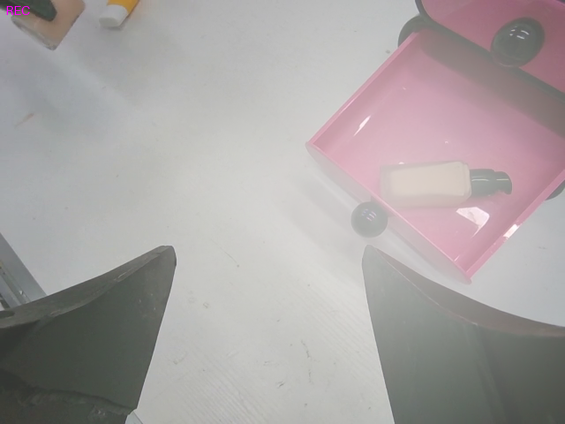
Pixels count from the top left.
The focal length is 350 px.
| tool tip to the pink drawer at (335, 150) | 206 mm. |
